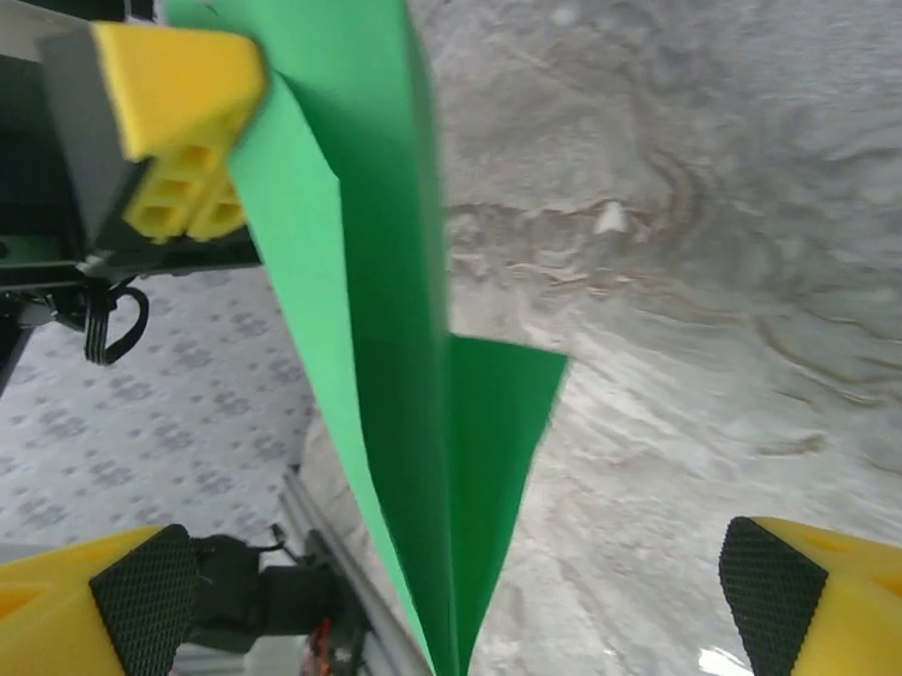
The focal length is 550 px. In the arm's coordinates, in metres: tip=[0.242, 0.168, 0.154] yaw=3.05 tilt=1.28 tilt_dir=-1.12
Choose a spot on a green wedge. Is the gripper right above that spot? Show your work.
Green wedge: pixel (396, 352)
Where the gripper would land: (895, 580)
Offset right in the image ≈ -0.018 m
Offset up in the image ≈ 0.045 m
Image right, in the arm's axes = (cos(yaw), sin(yaw)) = (cos(3.05), sin(3.05)) = (-0.996, 0.091)
Image up, in the arm's axes = (-sin(yaw), cos(yaw)) = (-0.091, -0.996)
Move = offset right × image right + offset up × image up = -0.018 × (-0.996, 0.091) + 0.045 × (-0.091, -0.996) = (0.014, -0.046) m
Goal = tip + move = (0.242, 0.168) + (0.014, -0.046) = (0.256, 0.122) m
Length of the move = √(0.014² + (-0.046)²) = 0.048 m
Lined up (within 0.02 m)? 0.048 ≥ 0.02, so no
